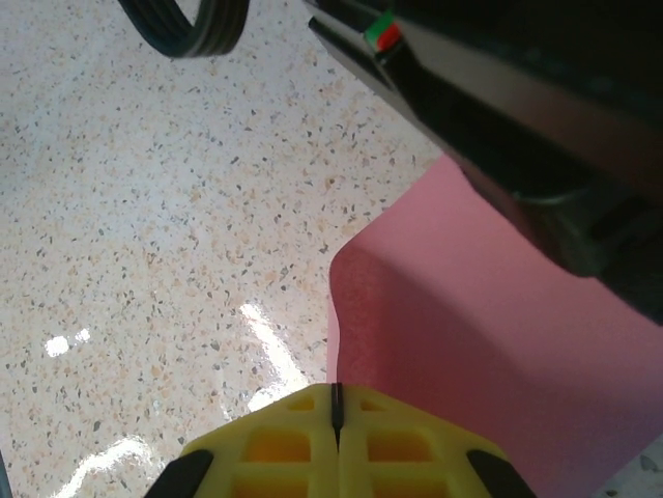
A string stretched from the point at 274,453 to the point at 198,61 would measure 7.2 inches.
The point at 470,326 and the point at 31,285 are 8.8 inches apart.
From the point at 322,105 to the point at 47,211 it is 6.6 inches.
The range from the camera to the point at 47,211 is 8.7 inches.
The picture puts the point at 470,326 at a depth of 4.6 inches.
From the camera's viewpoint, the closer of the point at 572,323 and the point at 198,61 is the point at 572,323.
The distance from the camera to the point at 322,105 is 6.3 inches.
